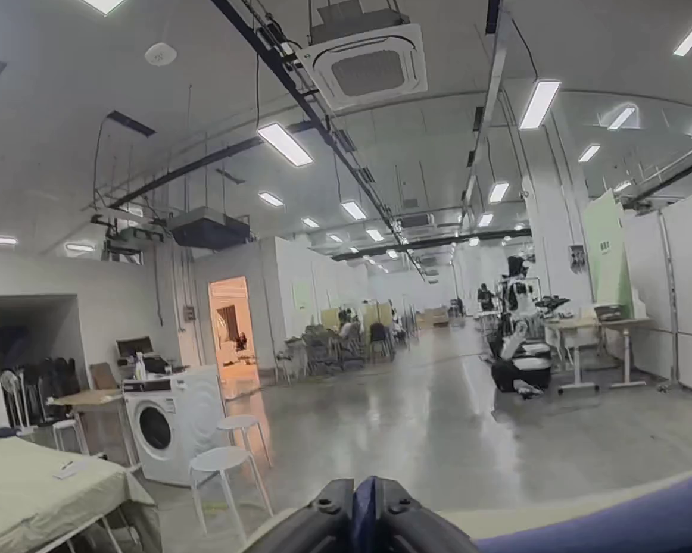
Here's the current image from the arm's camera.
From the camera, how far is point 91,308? About 225.7 in from the camera.
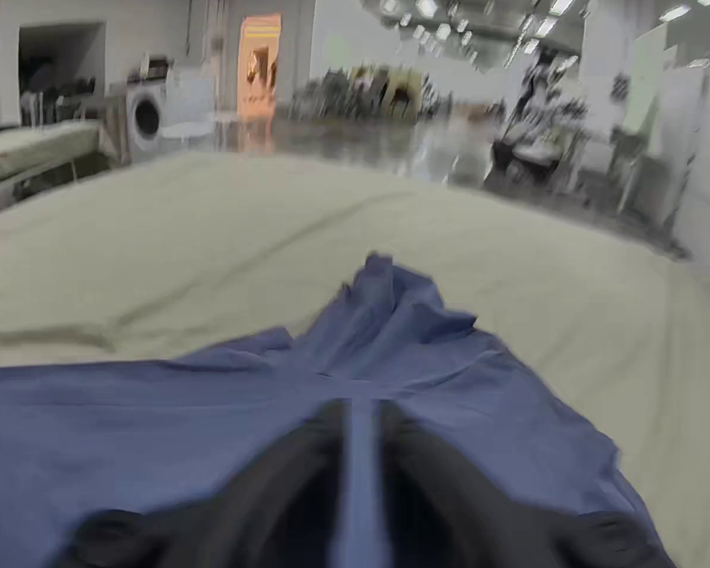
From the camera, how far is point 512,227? About 25.9 in from the camera.
